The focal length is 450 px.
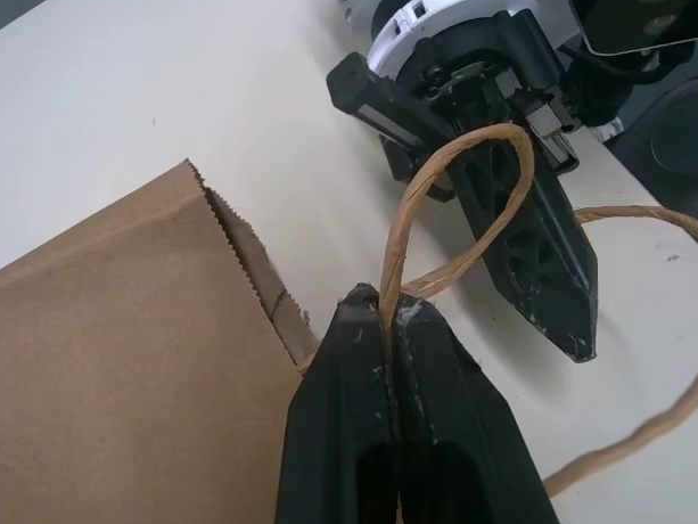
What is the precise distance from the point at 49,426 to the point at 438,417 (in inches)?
4.04

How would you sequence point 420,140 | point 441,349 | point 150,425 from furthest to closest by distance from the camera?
point 420,140, point 150,425, point 441,349

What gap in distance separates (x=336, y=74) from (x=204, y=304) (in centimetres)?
8.3

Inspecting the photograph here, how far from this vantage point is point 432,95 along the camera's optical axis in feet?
0.481

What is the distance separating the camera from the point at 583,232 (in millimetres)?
123

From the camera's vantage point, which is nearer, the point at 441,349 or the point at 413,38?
the point at 441,349

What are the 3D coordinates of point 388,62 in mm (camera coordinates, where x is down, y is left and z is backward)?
(-67, -13, -150)

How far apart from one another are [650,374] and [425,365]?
0.127 metres

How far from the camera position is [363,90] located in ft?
0.435

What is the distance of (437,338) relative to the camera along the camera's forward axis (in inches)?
2.85

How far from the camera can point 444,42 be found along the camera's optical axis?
14.1cm

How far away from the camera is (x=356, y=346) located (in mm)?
72

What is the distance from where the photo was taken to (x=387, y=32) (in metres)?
0.149

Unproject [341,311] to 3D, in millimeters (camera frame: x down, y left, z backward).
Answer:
(9, 1, -82)

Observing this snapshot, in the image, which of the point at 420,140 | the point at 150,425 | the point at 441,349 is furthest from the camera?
the point at 420,140

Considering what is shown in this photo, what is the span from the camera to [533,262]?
125 mm

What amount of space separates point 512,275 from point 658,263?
0.076m

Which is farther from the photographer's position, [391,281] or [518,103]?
[518,103]

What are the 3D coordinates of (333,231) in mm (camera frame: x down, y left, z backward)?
(-15, 8, -220)

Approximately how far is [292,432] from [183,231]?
0.234 feet

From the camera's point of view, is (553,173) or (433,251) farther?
(433,251)

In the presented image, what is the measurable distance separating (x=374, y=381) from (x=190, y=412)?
2.44 inches

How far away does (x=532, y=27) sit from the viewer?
13.5cm
